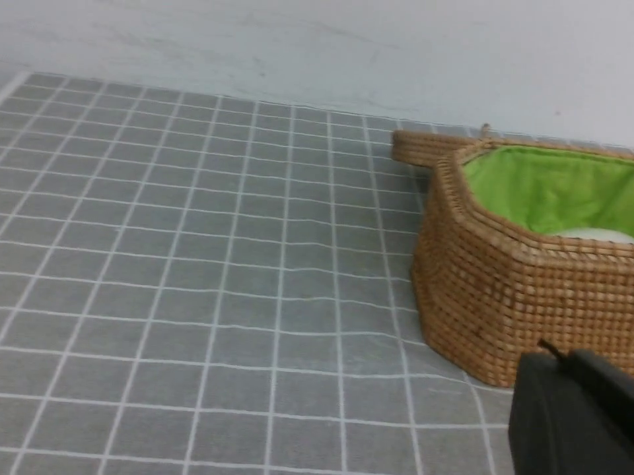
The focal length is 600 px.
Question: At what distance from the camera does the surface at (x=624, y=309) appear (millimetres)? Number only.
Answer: 402

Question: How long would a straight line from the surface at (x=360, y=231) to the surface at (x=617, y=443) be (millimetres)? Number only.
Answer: 534

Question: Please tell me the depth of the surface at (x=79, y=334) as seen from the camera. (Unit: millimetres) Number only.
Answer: 456

